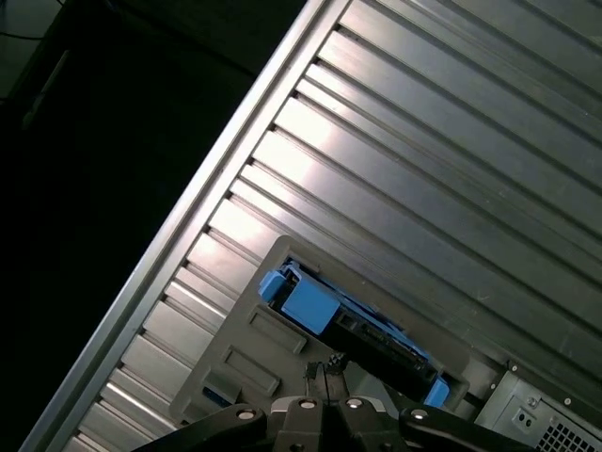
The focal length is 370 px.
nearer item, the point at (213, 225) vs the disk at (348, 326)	disk at (348, 326)
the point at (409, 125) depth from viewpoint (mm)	360
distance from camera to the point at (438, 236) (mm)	357
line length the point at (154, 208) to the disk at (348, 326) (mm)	1036
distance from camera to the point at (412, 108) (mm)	360
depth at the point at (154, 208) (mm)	1124
